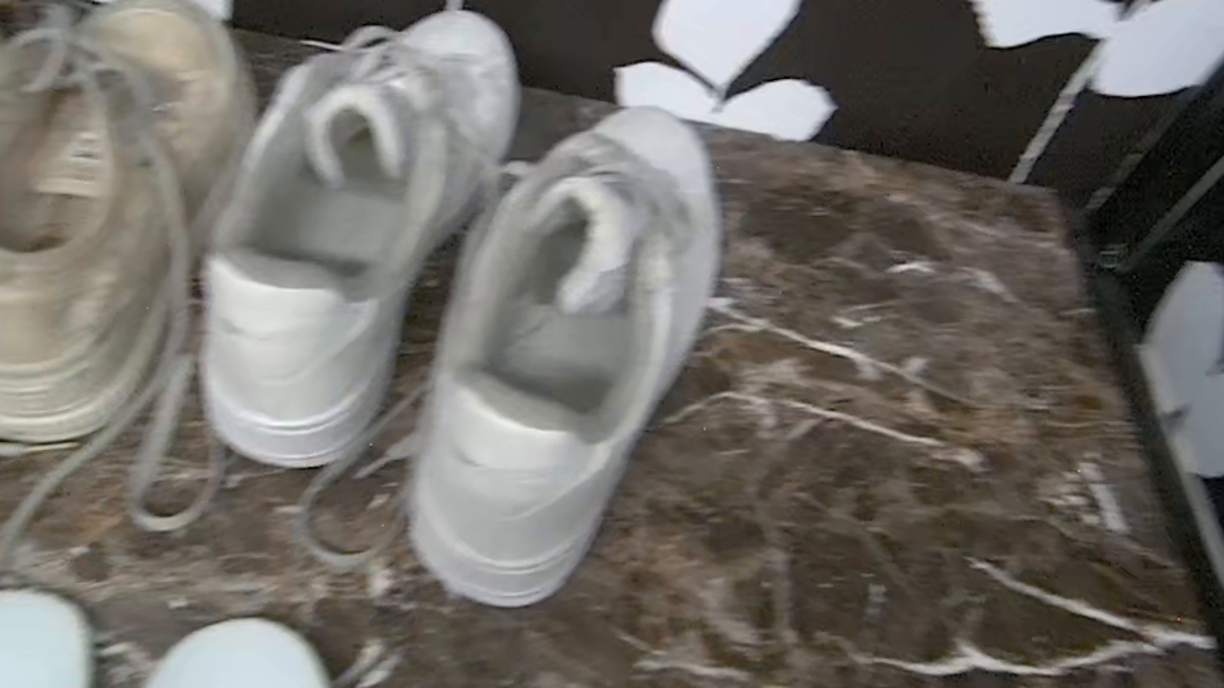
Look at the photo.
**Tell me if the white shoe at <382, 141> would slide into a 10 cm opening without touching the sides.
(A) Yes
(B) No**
A

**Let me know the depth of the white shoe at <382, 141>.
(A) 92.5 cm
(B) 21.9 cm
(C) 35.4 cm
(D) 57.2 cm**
C

